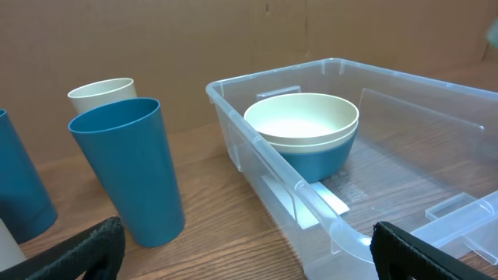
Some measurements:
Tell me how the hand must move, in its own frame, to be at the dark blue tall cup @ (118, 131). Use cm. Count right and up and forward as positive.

[-11.9, -2.1, 13.8]

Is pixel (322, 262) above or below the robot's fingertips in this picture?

below

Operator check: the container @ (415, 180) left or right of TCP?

right

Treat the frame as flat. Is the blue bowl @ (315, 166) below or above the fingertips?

above

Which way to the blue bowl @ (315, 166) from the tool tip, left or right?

right

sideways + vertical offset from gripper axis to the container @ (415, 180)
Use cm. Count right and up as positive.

[24.0, -13.8]

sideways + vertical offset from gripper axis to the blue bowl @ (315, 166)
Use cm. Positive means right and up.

[8.8, -10.8]

